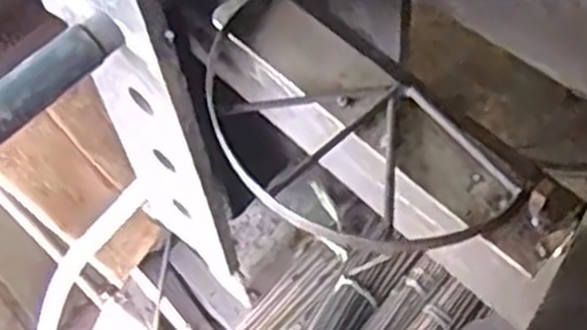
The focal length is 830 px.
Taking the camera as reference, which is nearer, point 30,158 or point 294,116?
point 294,116

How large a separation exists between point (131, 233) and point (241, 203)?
0.234m

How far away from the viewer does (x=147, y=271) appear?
1260mm

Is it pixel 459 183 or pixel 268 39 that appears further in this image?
pixel 268 39

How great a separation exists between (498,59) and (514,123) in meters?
0.129

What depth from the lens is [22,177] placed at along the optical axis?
1.098 meters

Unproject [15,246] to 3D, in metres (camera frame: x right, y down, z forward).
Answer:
(-0.406, 0.120, 1.236)

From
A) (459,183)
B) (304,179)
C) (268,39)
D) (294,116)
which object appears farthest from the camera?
(304,179)

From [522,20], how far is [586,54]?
6.6cm

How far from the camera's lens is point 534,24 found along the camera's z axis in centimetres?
73.6

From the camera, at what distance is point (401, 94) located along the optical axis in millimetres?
529

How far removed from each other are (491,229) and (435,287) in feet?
1.921

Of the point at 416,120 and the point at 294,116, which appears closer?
the point at 416,120

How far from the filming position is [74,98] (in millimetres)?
1133

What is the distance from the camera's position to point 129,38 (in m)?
0.637

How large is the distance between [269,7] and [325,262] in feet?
1.838

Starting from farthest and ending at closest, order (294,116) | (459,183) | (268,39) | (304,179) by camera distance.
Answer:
(304,179)
(294,116)
(268,39)
(459,183)

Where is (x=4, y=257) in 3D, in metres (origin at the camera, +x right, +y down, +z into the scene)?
(-0.423, 0.136, 1.240)

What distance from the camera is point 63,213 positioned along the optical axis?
3.661 feet

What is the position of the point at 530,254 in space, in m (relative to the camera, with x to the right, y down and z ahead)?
(0.134, 0.051, 0.462)

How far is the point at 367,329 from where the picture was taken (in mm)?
1005

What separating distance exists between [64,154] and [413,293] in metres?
0.493

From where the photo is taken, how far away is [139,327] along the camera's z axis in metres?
1.325
